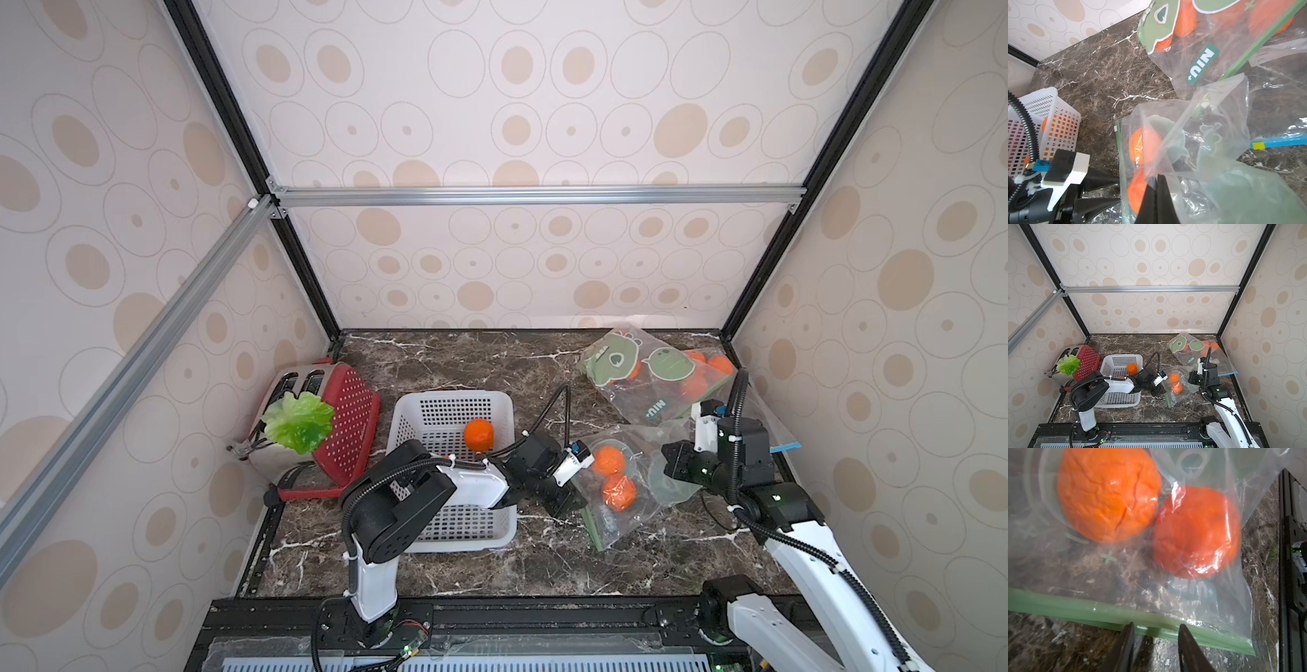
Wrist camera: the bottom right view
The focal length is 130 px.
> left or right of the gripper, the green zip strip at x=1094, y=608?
Left.
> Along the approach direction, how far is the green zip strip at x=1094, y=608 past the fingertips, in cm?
1.0 cm.
